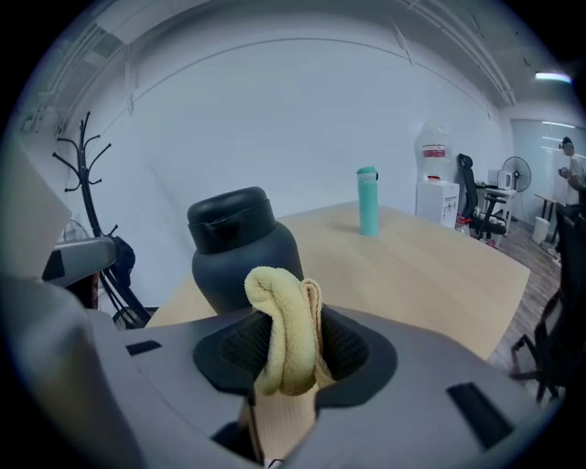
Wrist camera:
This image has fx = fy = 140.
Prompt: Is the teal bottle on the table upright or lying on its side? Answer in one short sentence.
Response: The teal bottle is standing upright.

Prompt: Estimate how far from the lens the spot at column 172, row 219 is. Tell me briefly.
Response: Depth: 91.8 centimetres.

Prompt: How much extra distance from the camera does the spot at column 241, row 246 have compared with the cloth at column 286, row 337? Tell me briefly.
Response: Approximately 4.3 centimetres.

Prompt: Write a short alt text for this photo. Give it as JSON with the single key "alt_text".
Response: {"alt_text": "Wide-angle view from a gripper holding a yellow cloth, with a dark container and a teal bottle on a light wooden table in an office."}

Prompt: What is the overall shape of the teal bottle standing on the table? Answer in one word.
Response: Cylindrical

